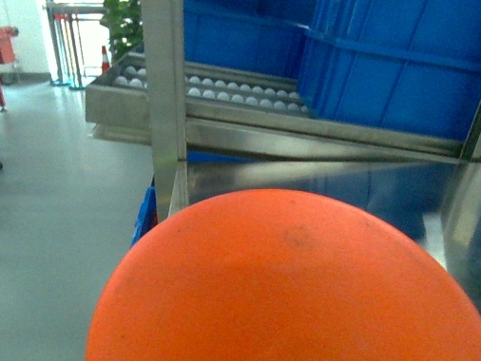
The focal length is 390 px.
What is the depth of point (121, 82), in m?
0.92
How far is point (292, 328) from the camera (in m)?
0.07
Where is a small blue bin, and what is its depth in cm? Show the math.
Position in the image: (268, 54)
Edges: (235, 69), (245, 16)
Span in pixels = sqrt((245 - 235)**2 + (69 - 16)**2) = 54 px
True span ~ 15.6 cm
Distance from the camera = focal length * true span / span in pixels = 390 * 15.6 / 54 = 112.7 cm
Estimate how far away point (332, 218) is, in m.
0.08
